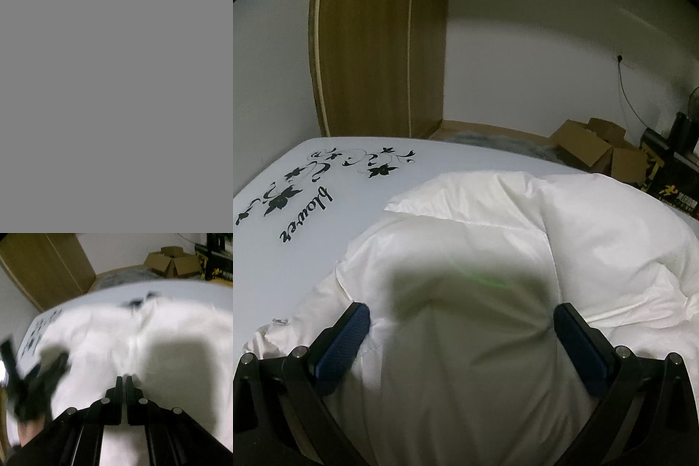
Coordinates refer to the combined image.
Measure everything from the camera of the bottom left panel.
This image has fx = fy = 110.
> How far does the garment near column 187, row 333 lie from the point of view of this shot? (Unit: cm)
about 14.4 centimetres
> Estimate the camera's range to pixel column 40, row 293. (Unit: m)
about 0.582 metres
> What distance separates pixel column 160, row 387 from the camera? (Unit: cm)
about 12.6 centimetres
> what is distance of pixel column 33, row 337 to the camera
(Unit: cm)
about 42.9 centimetres
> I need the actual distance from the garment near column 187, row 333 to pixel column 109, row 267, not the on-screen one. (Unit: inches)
about 64.2 inches
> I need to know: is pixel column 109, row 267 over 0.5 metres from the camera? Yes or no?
yes
